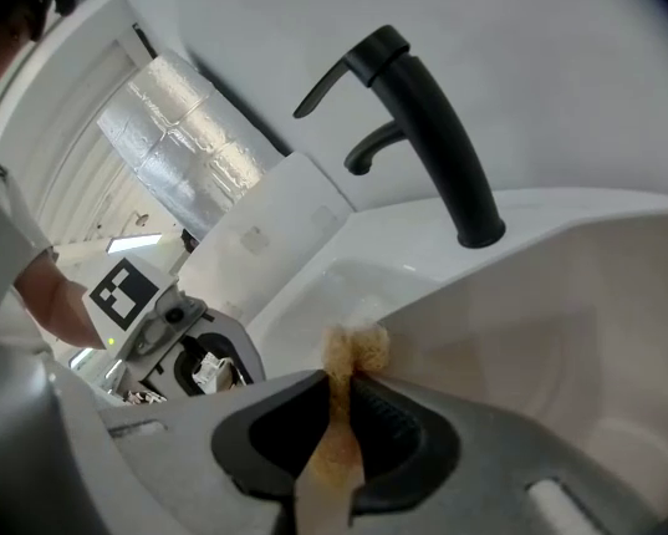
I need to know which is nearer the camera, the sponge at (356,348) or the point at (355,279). The sponge at (356,348).
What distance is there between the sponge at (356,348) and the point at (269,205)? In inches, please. 18 in.
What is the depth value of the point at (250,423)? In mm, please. 47 mm.
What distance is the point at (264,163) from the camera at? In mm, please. 506 mm.
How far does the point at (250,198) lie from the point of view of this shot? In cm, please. 46 cm.
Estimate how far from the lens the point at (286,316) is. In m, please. 0.36 m.
